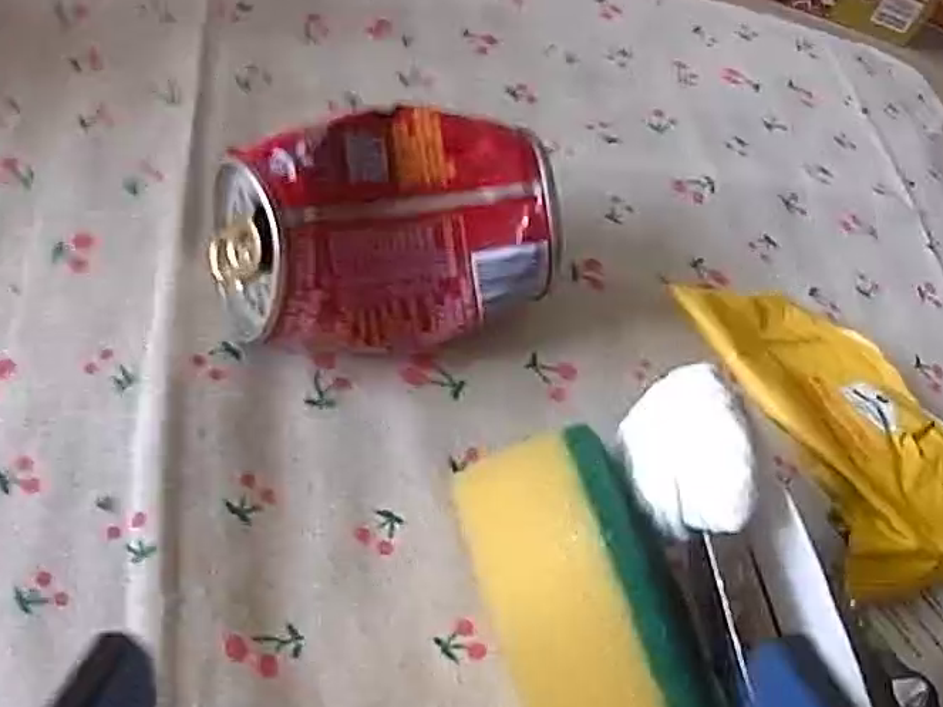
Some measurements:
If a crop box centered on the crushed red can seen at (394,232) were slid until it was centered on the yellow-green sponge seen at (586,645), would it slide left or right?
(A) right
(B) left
(A) right
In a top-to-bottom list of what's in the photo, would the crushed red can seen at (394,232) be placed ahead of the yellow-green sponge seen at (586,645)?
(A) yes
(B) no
(A) yes
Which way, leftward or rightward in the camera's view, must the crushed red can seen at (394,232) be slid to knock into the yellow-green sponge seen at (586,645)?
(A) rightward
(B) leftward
(A) rightward
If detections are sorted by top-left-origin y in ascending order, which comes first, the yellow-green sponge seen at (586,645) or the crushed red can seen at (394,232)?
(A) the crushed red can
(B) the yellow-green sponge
(A) the crushed red can
